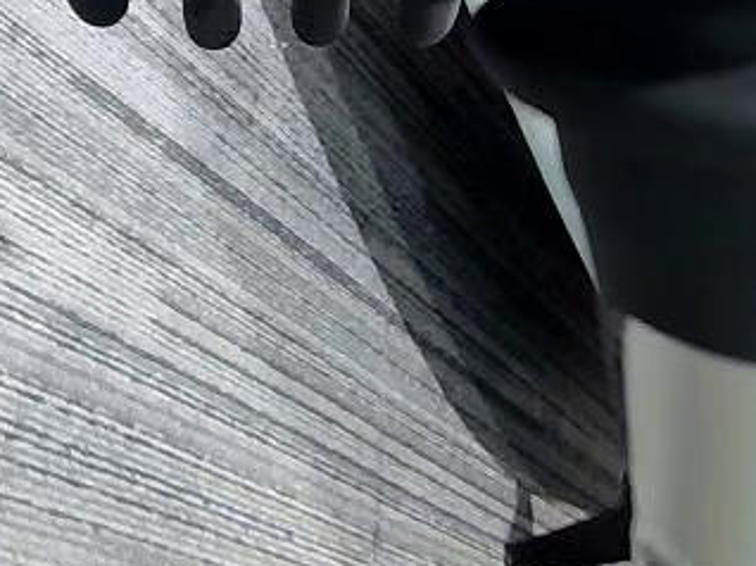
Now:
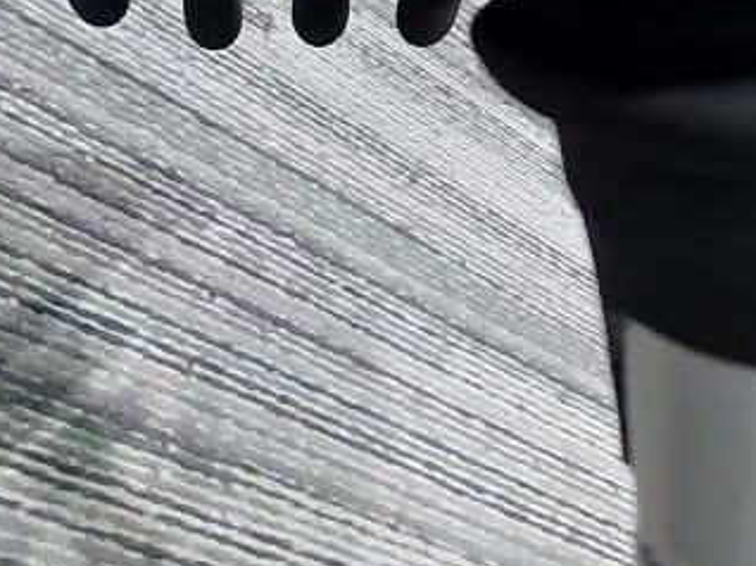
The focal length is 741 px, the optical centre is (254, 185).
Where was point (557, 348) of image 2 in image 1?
out of view
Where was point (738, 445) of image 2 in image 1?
on the gripper
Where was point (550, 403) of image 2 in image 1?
out of view
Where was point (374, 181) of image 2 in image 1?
out of view
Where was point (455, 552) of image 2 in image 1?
out of view
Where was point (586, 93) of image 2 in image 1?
on the gripper
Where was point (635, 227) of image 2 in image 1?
on the gripper
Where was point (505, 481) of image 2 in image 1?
out of view
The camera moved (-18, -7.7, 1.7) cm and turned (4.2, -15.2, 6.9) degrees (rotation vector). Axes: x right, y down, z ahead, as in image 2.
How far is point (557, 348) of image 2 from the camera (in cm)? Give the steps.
In image 1: out of view, so can't triangulate
Estimated depth ≈ 35.4 cm
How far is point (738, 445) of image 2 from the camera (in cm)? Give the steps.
In image 1: it moves with the camera, so can't triangulate
Estimated depth ≈ 6.7 cm
